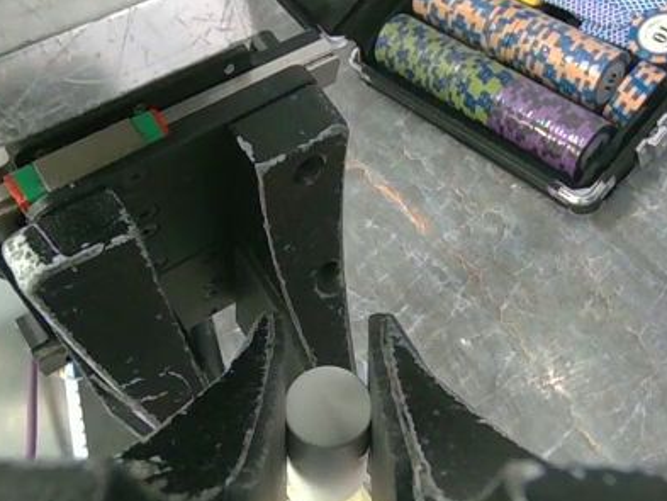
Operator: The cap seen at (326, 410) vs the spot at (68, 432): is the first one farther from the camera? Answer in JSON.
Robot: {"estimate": false}
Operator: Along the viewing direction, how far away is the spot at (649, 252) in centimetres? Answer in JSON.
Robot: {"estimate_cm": 42.5}
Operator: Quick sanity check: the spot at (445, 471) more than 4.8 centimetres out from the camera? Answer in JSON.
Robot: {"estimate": true}
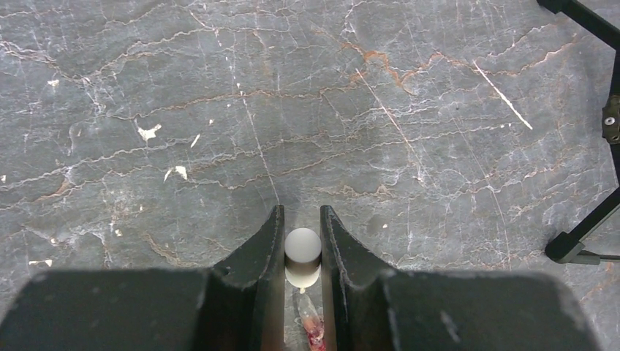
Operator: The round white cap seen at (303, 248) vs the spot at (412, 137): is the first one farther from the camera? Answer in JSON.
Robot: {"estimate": false}
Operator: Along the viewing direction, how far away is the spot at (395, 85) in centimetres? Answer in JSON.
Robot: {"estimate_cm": 19.8}
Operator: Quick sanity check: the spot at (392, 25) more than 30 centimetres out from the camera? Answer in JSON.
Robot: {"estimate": false}
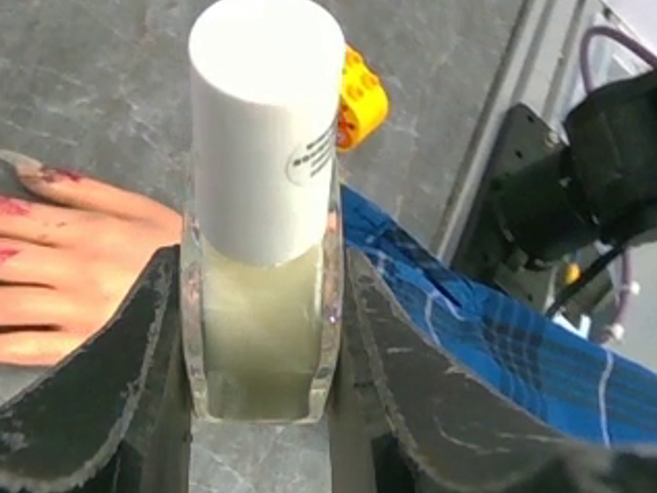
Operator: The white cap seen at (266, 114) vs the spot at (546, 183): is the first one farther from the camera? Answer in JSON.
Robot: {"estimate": false}
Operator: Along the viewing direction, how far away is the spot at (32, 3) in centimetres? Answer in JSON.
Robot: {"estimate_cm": 44.1}
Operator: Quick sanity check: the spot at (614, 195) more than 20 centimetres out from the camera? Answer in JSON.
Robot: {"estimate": true}
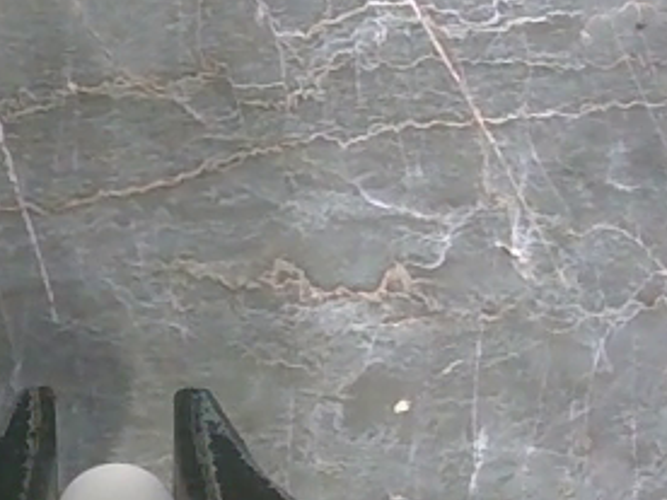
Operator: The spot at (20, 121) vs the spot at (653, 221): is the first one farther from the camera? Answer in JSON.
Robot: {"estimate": false}
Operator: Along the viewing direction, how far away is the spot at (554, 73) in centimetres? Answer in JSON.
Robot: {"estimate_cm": 21.5}
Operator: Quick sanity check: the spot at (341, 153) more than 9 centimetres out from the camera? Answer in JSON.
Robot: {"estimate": true}
